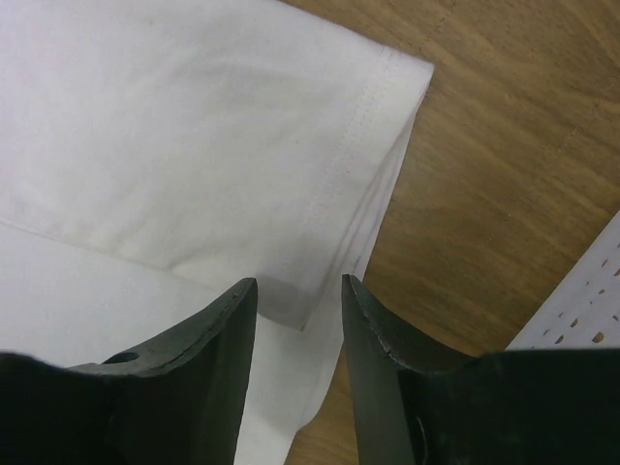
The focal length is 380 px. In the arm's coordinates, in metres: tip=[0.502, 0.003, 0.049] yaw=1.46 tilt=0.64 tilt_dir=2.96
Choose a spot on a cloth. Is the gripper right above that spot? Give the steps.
Cloth: at (195, 145)
Going straight down, the gripper lands at: (298, 275)
Gap right in the image ≈ -0.037 m
Gap up in the image ≈ 0.053 m
Image right, in the arm's axes = (cos(yaw), sin(yaw)) = (cos(1.46), sin(1.46)) = (0.111, 0.994)
Image up, in the arm's axes = (-sin(yaw), cos(yaw)) = (-0.994, 0.111)
Move = gap right × image right + gap up × image up = -0.037 × (0.111, 0.994) + 0.053 × (-0.994, 0.111) = (-0.057, -0.031) m
Target = tip + move = (0.502, 0.003) + (-0.057, -0.031) = (0.445, -0.028) m
Distance to move = √((-0.057)² + (-0.031)²) = 0.065 m
Lined up (within 0.02 m)? 0.065 ≥ 0.02, so no
